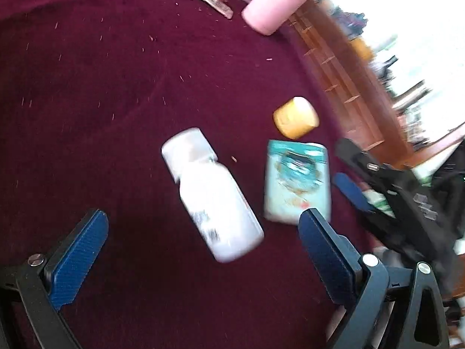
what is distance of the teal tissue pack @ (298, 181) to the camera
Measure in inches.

About 6.9 in

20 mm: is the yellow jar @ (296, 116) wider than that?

Yes

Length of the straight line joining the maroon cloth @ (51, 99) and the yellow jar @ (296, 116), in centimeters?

About 22.8 cm

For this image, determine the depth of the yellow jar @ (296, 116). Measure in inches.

About 9.1 in

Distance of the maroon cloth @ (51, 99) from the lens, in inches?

About 5.2 in

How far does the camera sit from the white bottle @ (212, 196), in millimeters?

About 132 mm

